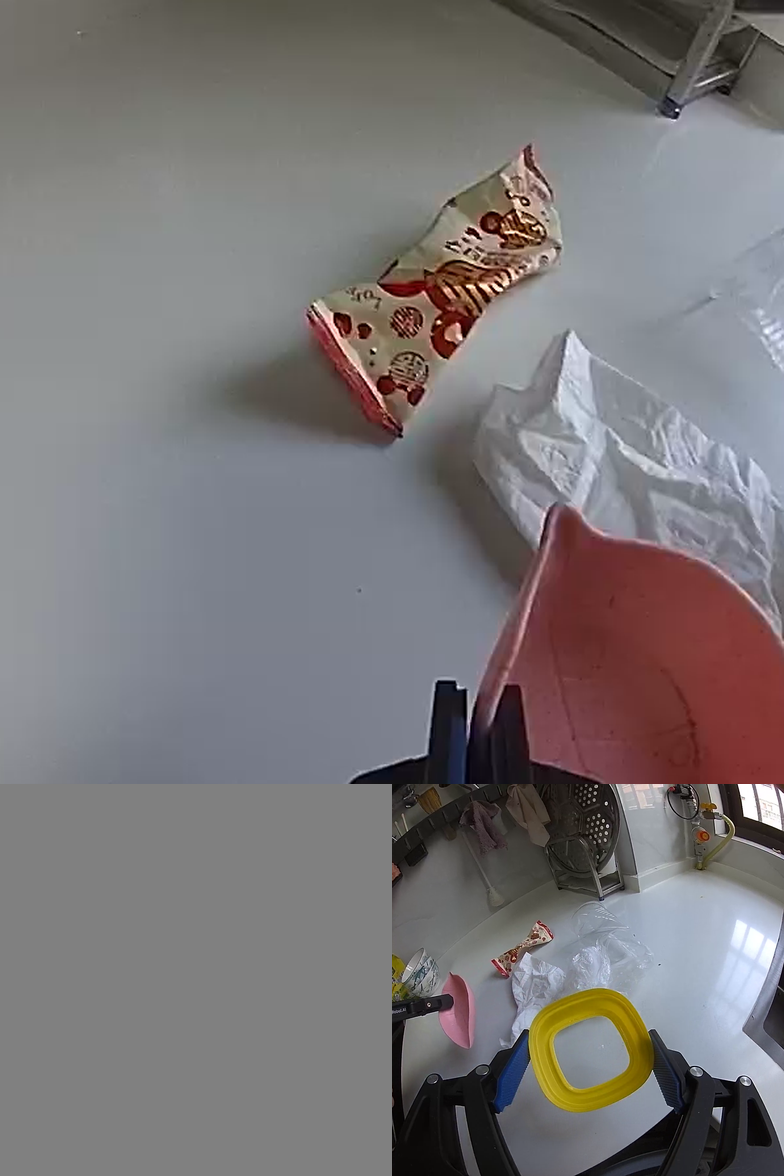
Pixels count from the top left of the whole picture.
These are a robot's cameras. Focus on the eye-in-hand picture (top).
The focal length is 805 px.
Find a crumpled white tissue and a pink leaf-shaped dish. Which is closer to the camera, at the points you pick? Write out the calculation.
Crumpled white tissue: pixel (630, 459), depth ≈ 24.1 cm
Pink leaf-shaped dish: pixel (654, 742), depth ≈ 13.8 cm
Depths: 13.8 < 24.1
Closer to the camera: pink leaf-shaped dish
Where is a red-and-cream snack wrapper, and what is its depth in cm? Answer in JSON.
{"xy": [444, 301], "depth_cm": 23.7}
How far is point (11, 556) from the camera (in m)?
0.193
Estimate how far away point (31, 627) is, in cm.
18.6
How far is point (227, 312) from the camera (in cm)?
25.1
